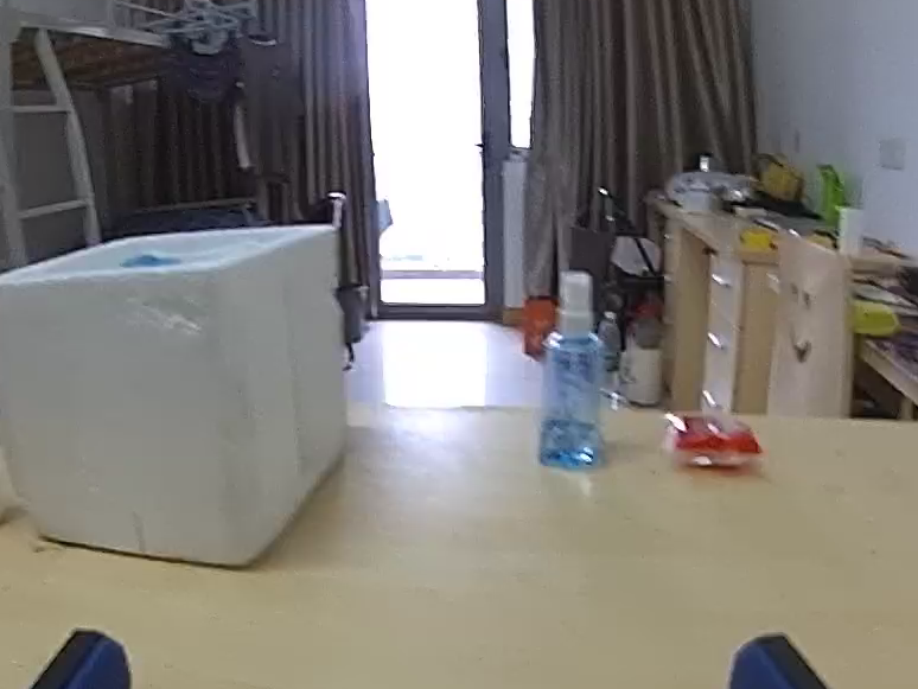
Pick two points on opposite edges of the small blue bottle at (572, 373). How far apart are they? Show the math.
Actual size ≈ 13.0 cm
Opposite edges: (570, 469), (575, 272)
Size in pixels = sqrt((575 - 570)^2 + (469 - 272)^2) = 197 px
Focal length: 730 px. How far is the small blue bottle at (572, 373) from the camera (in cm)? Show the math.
Distance = focal length * actual size / size in pixels = 730 * 13.0 / 197 = 48.2 cm
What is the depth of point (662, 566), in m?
0.36
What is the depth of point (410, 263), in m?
3.91
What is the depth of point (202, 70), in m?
2.62
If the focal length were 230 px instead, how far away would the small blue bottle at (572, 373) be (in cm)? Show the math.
Distance = focal length * actual size / size in pixels = 230 * 13.0 / 197 = 15.2 cm
